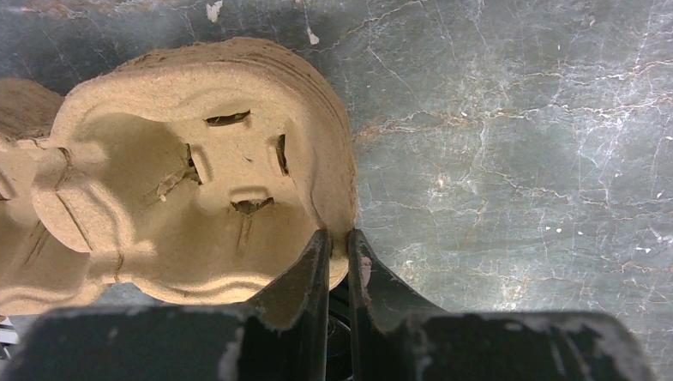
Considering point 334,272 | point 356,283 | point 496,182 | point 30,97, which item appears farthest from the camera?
point 496,182

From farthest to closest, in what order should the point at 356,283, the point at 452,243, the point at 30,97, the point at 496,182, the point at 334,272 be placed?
the point at 452,243, the point at 496,182, the point at 30,97, the point at 334,272, the point at 356,283

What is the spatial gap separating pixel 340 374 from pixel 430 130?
0.535 feet

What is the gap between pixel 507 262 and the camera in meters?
0.243

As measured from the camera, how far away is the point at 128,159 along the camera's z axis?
150 millimetres

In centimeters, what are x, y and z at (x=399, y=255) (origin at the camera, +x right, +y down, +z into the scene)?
(4.2, 4.3, 24.6)

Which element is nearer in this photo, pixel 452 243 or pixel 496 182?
pixel 496 182

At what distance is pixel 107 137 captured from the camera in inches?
5.55

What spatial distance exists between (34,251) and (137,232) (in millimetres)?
78

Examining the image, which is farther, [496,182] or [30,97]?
[496,182]

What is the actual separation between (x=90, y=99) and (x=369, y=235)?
0.541 feet

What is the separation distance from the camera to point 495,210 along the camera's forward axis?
22.2 centimetres

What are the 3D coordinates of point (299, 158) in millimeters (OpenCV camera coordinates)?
(-14, -12, 142)

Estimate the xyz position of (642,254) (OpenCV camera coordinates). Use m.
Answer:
(0.196, 0.041, 0.231)

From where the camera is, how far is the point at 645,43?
16.7 centimetres

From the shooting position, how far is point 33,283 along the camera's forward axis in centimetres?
17.9

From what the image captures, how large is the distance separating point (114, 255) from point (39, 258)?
0.193ft

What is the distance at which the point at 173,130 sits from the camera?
16.8cm

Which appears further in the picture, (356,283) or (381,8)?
(381,8)

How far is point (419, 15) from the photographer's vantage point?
16.9 centimetres

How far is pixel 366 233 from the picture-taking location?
0.239 meters

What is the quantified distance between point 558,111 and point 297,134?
0.463 ft

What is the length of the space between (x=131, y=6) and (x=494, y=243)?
24.0 centimetres
